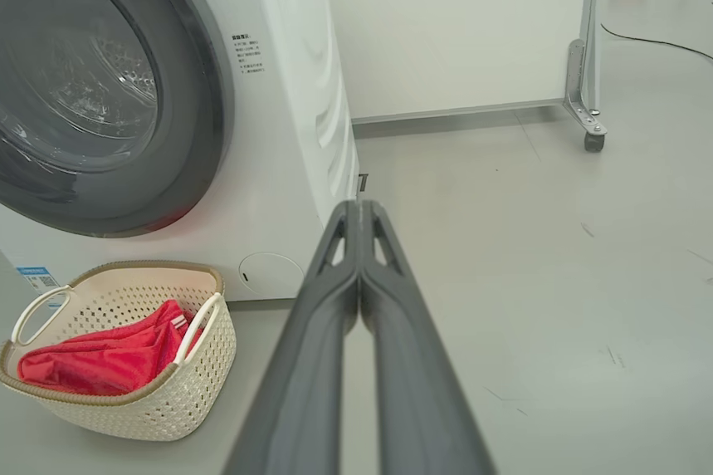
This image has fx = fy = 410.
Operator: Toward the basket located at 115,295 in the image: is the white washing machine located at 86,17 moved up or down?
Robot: down
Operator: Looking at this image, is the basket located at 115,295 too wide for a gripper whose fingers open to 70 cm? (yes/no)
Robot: No
